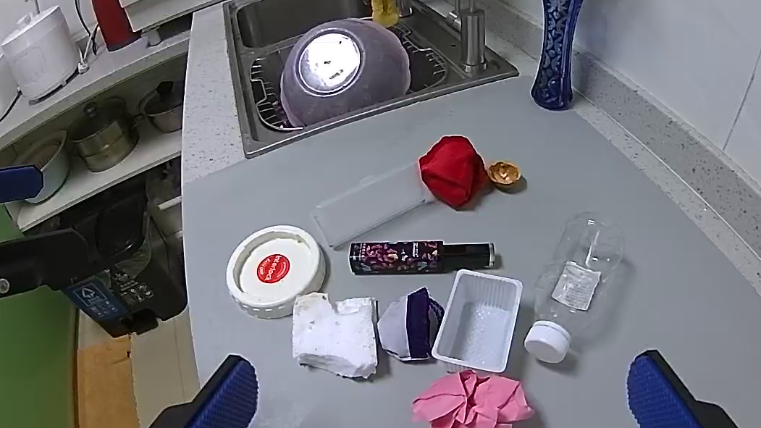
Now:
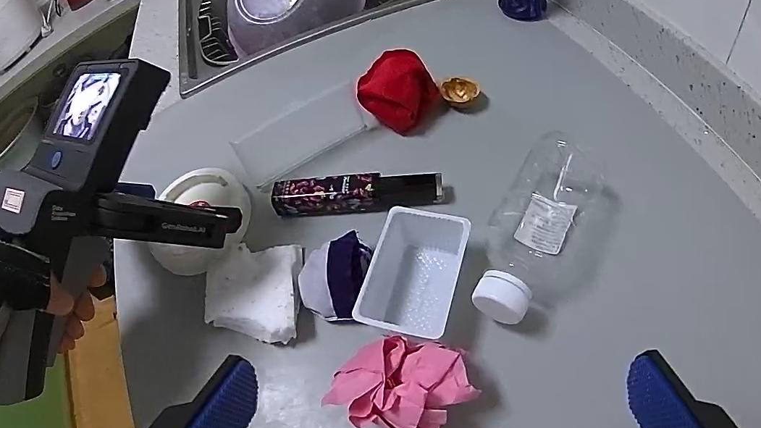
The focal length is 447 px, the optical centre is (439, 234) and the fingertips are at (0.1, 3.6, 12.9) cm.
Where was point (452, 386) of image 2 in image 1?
[515, 407]
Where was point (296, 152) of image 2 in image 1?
[367, 219]
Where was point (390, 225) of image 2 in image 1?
[458, 284]
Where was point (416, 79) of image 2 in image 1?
[470, 163]
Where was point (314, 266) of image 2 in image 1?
[393, 315]
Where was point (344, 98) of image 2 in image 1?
[410, 176]
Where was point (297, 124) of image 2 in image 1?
[372, 195]
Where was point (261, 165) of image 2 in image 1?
[336, 228]
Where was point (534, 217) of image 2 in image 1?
[567, 280]
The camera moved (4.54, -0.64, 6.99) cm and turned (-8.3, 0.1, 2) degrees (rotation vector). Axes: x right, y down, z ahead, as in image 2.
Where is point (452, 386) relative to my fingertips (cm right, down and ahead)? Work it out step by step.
In image 1: (515, 407)
Lens distortion: too large to triangulate
Depth by eye ≈ 21.7 cm
Right of the camera ≈ 0.7 cm
Down from the camera ≈ 7.7 cm
From the fingertips = (right, down, depth) − fingertips = (0.7, 7.7, 21.7) − (0.1, 3.6, 12.9) = (0.6, 4.1, 8.8) cm
Would closing now pinch that exact spot? no
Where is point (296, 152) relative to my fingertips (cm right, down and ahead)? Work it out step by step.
In image 1: (367, 219)
Lens distortion: too large to triangulate
Depth by eye ≈ 34.4 cm
Right of the camera ≈ -11.5 cm
Down from the camera ≈ -6.6 cm
From the fingertips = (right, down, depth) − fingertips = (-11.5, -6.6, 34.4) − (0.1, 3.6, 12.9) = (-11.6, -10.2, 21.5) cm
Would closing now pinch that exact spot? no
